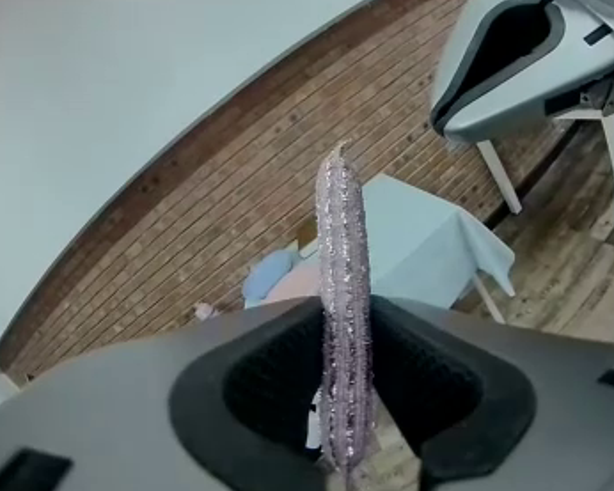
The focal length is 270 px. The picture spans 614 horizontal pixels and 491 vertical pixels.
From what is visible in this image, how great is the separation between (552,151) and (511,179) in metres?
0.430

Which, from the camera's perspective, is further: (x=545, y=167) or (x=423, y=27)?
(x=545, y=167)

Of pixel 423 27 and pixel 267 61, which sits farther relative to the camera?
pixel 423 27

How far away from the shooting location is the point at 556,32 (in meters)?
0.069

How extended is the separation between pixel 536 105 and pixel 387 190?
973 mm

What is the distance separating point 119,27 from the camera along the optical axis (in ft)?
2.441

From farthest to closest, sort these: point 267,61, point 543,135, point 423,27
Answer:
point 543,135
point 423,27
point 267,61

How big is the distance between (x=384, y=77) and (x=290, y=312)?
4.235 feet

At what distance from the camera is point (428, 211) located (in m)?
0.744

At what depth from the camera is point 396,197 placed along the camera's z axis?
3.082 feet

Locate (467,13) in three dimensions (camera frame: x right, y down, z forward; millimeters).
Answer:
(95, -134, 102)

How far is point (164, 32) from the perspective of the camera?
779mm

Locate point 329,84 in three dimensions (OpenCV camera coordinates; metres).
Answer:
(0.086, -0.713, 1.044)

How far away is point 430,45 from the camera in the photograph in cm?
99.0

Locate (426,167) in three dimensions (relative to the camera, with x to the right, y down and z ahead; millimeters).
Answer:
(609, -378, 1236)

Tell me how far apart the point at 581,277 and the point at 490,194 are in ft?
2.229

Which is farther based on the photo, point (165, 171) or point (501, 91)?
point (165, 171)

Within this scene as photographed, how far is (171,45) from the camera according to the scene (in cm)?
80.3

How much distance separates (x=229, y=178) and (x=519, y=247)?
1531mm

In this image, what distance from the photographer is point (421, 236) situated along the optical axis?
2.294 feet

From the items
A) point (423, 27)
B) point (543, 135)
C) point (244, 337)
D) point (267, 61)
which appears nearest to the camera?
point (244, 337)

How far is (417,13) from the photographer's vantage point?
91.9 cm

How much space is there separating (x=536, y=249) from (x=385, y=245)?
1011mm
